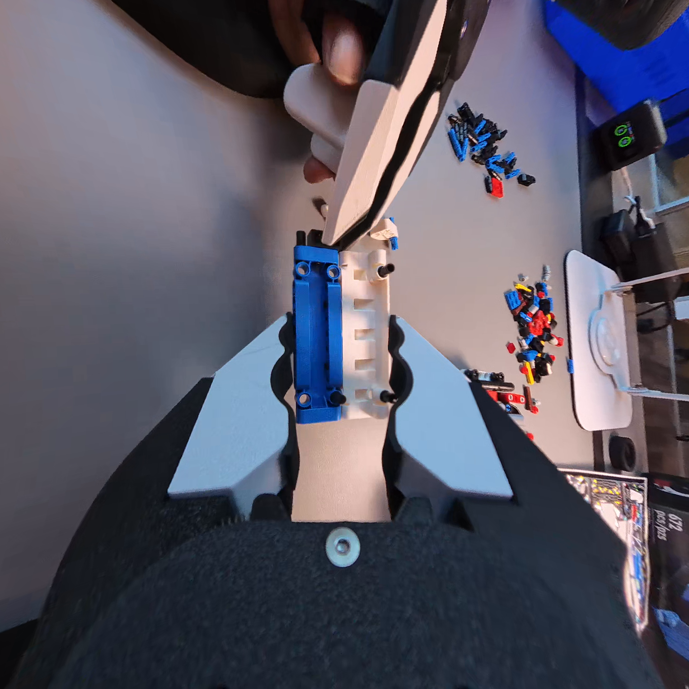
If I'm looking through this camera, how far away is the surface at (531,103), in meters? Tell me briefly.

The surface at (531,103) has a depth from the camera of 0.359 m.

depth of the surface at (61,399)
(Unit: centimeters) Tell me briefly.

The range from the camera to the surface at (61,399) is 12.3 cm.

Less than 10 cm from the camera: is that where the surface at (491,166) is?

No

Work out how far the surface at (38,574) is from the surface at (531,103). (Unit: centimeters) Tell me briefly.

distance from the surface at (38,574) to the surface at (531,103) is roughly 58.0 cm

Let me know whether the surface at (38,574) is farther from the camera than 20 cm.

No

